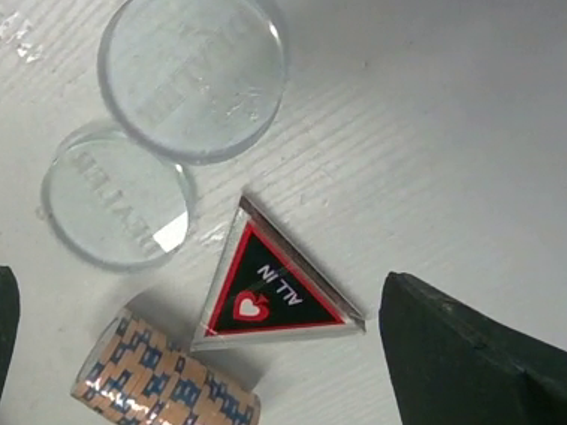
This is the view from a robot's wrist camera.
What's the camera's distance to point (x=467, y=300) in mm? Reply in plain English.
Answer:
Its depth is about 253 mm.
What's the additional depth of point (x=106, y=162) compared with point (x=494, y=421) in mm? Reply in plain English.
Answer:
by 140 mm
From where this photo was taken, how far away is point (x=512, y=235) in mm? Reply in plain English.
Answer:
Roughly 239 mm.
